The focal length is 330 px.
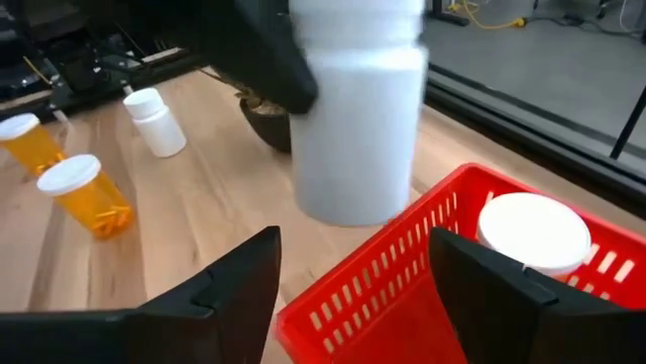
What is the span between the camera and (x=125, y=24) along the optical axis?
0.335 feet

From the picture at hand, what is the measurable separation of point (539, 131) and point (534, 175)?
42 millimetres

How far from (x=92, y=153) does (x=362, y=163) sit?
45.8 centimetres

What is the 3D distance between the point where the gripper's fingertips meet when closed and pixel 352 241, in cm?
13.9

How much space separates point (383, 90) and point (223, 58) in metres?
0.045

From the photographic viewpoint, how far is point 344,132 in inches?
3.35

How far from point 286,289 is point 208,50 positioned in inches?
6.87

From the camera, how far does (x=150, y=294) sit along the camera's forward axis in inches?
9.49

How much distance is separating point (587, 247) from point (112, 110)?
603 mm

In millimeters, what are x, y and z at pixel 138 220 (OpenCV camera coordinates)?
(-179, 37, 304)

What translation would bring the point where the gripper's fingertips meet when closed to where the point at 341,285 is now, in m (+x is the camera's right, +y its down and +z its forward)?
(-0.004, 0.034, 0.057)

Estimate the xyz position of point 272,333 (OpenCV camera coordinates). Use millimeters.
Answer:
(-36, 95, 204)

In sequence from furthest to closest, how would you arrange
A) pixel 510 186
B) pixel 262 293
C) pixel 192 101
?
1. pixel 192 101
2. pixel 510 186
3. pixel 262 293

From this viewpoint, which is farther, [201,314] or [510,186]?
[510,186]

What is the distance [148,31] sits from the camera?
0.099 meters

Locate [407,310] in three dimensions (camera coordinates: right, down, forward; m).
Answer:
(0.047, 0.078, 0.196)

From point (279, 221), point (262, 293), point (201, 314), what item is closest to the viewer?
point (201, 314)

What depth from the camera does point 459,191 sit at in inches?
8.04

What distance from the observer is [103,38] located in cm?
53.8

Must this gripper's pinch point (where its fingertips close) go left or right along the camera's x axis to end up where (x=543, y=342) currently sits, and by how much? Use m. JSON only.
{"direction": "right", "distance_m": 0.027}

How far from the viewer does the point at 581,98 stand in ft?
5.690

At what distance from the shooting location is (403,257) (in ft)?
0.629

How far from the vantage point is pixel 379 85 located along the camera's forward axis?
0.079 meters

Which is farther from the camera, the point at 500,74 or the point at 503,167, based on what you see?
the point at 500,74

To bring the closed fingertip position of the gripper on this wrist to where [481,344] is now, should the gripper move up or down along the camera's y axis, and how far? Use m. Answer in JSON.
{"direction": "down", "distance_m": 0.020}

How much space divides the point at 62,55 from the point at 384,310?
0.586 m

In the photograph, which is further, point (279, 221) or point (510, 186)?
point (279, 221)
